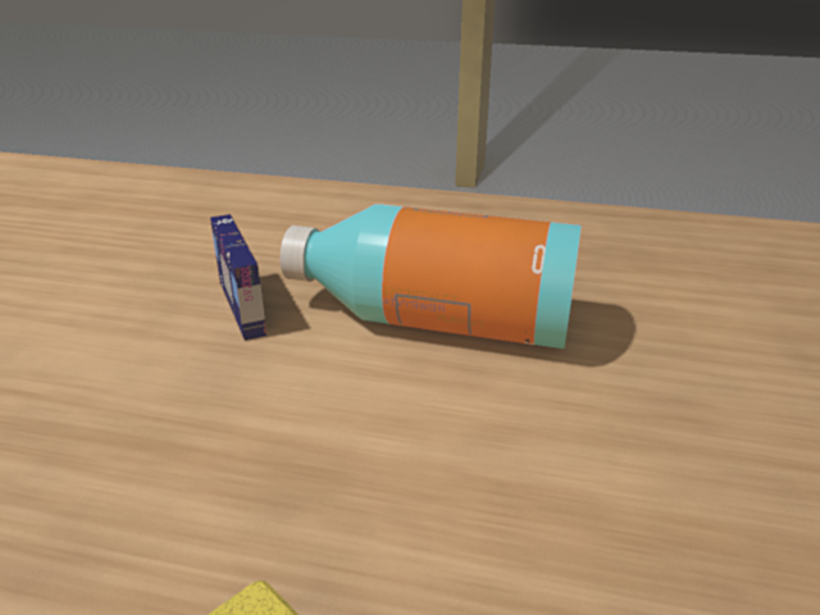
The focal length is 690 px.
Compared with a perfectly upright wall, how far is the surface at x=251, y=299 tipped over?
~0°
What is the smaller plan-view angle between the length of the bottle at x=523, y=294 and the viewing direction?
~75°
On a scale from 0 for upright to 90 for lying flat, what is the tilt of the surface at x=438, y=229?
~68°
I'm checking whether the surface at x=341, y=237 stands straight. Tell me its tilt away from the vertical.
~44°
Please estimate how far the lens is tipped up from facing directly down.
~60°
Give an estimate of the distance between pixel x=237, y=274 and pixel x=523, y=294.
~14 cm
